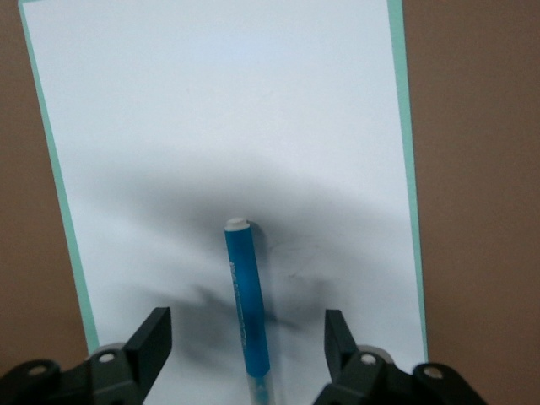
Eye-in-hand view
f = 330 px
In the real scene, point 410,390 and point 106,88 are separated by 8.4 inches, point to point.
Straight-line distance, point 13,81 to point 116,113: 2.6 inches.
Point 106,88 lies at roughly 7.7 inches from the camera.
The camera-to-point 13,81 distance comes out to 7.7 inches.
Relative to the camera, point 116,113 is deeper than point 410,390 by 3.7 inches.
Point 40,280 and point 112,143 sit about 4.0 inches from each other.
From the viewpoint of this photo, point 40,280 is 8.3 inches away.
